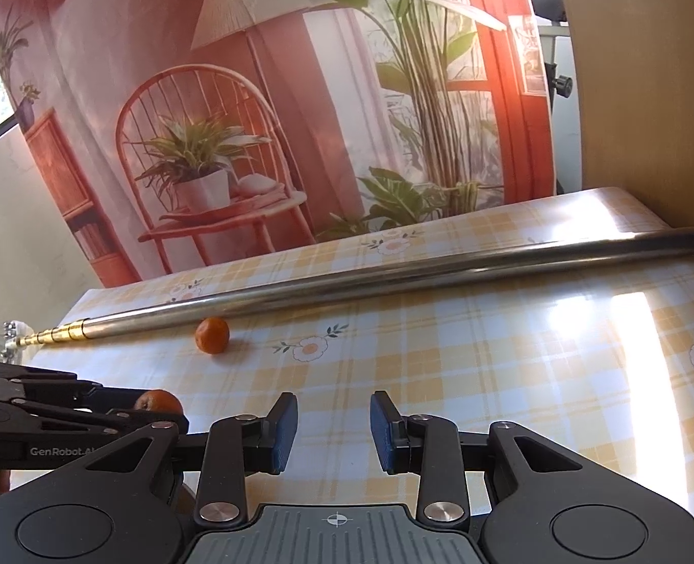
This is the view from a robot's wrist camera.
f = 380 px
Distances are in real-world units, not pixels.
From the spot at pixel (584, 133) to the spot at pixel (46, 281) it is 61.8in.
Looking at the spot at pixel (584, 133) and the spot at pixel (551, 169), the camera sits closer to the spot at pixel (584, 133).
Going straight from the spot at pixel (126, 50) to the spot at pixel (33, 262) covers 34.9in.
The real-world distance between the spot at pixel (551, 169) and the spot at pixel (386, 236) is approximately 15.8in.
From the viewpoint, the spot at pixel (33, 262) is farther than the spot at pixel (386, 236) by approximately 22.4in.
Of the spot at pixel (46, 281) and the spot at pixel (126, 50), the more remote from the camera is the spot at pixel (46, 281).
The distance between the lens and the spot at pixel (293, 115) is 26.2in.
